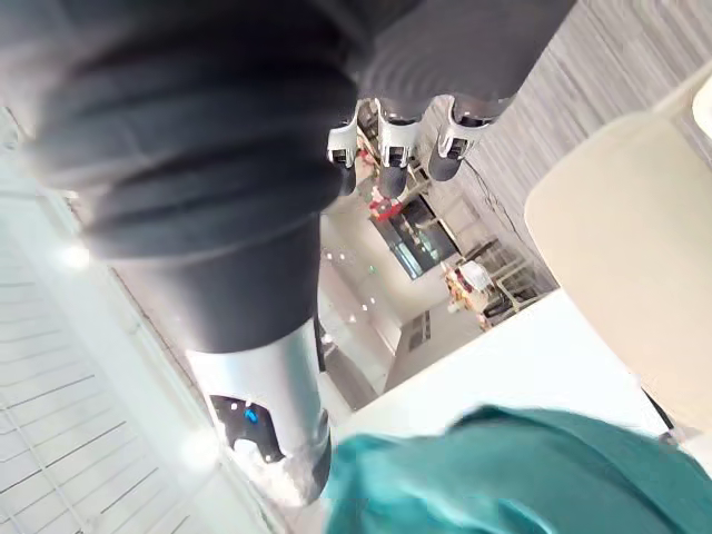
[request] What's the camera's distance to the spot at (621, 164) in cm?
[reply] 39.7 centimetres
[request] What's the camera's distance to the spot at (672, 358) in cm?
[reply] 41.3 centimetres
[request] What's the camera's distance to the spot at (586, 308) in cm?
[reply] 45.8 centimetres
[request] What's the camera's distance to the spot at (29, 100) in cm?
[reply] 4.3 centimetres
[request] What's the camera's distance to the spot at (670, 156) in cm?
[reply] 37.7 centimetres
